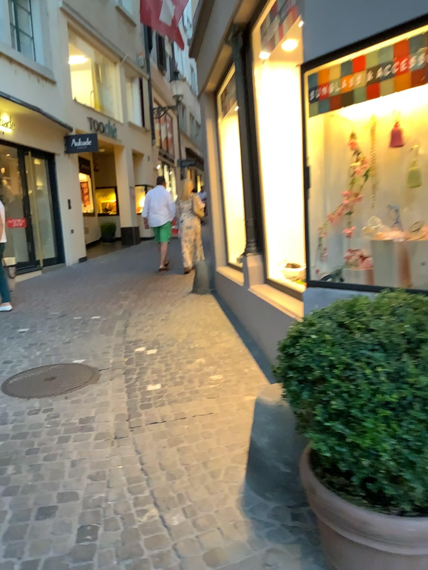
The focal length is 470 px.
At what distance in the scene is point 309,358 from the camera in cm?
134

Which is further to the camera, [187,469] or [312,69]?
[187,469]

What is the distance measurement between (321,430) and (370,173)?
1.21m

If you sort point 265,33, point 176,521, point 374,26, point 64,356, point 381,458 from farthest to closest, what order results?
1. point 64,356
2. point 265,33
3. point 176,521
4. point 374,26
5. point 381,458

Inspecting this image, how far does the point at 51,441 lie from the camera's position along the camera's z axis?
2.72 meters

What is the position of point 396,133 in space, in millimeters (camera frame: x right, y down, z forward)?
(735, -582, 1896)

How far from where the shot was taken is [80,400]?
3.28 meters

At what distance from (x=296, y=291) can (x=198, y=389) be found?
3.40 ft

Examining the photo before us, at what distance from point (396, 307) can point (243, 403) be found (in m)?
1.83

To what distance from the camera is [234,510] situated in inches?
80.4

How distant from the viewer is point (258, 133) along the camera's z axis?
4.25 m

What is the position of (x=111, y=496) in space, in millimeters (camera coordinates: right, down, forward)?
(-470, 1009, 2193)

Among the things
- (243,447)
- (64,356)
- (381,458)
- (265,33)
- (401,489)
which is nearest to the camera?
(381,458)

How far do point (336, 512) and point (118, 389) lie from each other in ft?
7.72

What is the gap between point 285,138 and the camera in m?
4.25

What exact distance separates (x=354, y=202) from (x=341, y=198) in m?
0.07

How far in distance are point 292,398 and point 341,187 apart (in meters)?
1.16

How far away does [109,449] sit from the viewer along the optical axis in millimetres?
2611

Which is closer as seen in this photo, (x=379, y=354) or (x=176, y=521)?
(x=379, y=354)

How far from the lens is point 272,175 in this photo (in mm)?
4441

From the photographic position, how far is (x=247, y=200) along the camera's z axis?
4414mm

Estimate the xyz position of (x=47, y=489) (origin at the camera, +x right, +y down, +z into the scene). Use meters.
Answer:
(-0.79, 1.01, 2.26)
